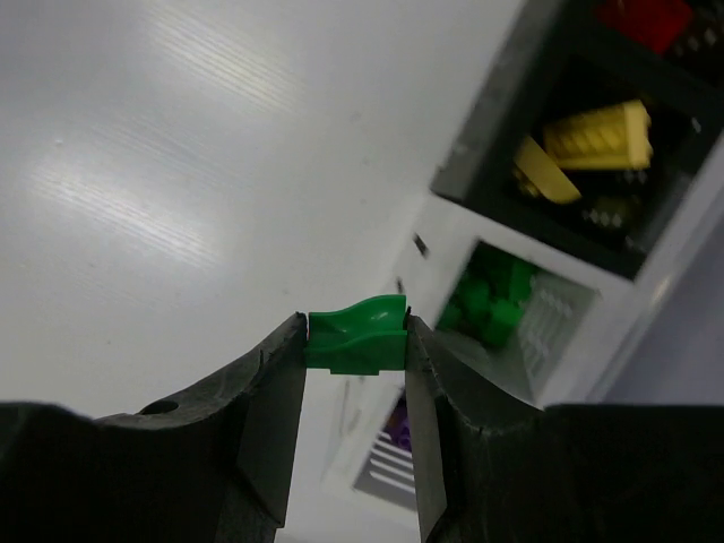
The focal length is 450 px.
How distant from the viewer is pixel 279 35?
0.33 metres

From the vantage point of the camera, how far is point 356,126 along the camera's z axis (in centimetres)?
34.7

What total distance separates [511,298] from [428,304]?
116mm

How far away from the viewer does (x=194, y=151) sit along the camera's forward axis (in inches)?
13.78

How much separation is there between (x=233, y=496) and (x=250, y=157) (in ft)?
1.03

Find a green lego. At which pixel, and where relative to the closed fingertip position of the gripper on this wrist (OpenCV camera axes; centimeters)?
(360, 334), offset (0.2, 0.2, -0.6)

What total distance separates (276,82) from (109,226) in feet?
0.59

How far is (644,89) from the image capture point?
0.22 meters

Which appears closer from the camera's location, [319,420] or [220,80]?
[220,80]

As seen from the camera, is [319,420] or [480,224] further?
[319,420]

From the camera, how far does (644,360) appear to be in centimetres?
39.2

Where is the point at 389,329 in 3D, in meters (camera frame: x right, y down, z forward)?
(0.006, 0.019, 0.141)

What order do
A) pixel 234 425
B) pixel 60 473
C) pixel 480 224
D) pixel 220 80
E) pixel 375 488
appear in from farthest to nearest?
pixel 220 80, pixel 375 488, pixel 480 224, pixel 234 425, pixel 60 473

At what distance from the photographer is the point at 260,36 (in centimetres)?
33.3

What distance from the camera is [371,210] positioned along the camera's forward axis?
361mm

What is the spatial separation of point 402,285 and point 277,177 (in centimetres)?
13.2

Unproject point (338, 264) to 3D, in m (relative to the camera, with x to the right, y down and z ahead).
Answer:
(-0.027, -0.004, 0.370)

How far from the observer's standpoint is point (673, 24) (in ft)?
0.83
